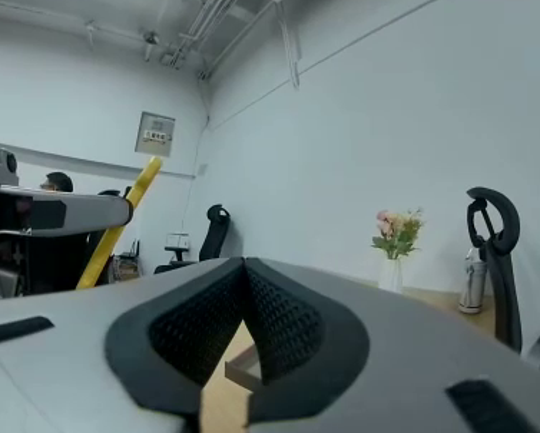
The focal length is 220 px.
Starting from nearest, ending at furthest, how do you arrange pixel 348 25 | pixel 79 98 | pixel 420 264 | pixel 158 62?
pixel 420 264
pixel 348 25
pixel 79 98
pixel 158 62

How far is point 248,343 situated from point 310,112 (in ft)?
4.460

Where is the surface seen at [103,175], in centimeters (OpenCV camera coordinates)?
(-196.3, -38.3, 210.9)

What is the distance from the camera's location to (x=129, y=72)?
200.4cm

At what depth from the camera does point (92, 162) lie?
199.7 centimetres

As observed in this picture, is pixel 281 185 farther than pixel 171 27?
No

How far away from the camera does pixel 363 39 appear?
0.980 metres

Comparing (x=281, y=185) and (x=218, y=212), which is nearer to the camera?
(x=281, y=185)

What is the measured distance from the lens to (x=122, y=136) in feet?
6.994

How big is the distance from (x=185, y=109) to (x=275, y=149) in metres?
1.770

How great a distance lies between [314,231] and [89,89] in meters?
2.897

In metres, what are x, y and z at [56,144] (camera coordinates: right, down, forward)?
(-2.396, -0.652, 1.663)

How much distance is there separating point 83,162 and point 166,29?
1975 millimetres

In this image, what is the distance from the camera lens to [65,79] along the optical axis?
153.2 cm

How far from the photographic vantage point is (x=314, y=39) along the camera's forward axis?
1.265 meters

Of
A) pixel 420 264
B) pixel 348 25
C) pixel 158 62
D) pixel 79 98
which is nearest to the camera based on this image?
pixel 420 264

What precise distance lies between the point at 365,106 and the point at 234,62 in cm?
197.7

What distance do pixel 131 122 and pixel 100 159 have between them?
0.596 metres

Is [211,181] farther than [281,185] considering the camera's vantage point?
Yes

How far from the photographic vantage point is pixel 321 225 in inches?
52.70

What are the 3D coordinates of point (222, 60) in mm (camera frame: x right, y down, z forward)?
(-610, -2036, 2313)

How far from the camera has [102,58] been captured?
5.708 ft

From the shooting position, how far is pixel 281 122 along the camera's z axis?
5.184ft
